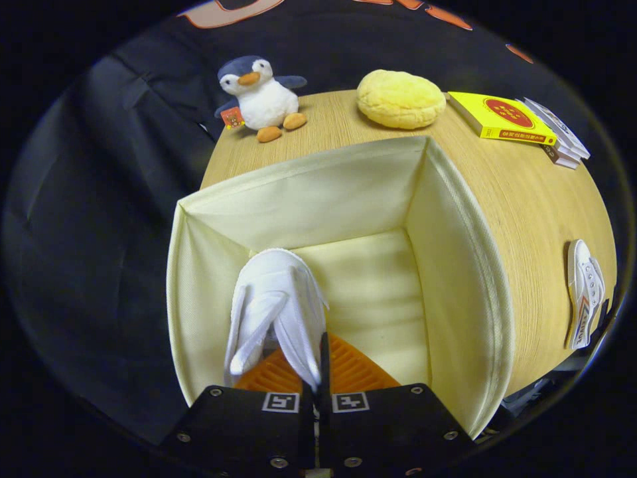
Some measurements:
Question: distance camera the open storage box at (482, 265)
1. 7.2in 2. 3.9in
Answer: 2

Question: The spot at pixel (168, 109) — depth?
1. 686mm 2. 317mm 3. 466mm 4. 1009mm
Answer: 3

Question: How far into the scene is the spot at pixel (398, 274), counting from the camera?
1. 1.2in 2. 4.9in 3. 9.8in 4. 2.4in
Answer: 3

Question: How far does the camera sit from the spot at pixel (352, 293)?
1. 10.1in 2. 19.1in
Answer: 1

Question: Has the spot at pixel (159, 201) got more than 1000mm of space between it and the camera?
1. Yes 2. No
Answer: 2

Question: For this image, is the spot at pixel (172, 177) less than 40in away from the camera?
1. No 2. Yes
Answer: 2

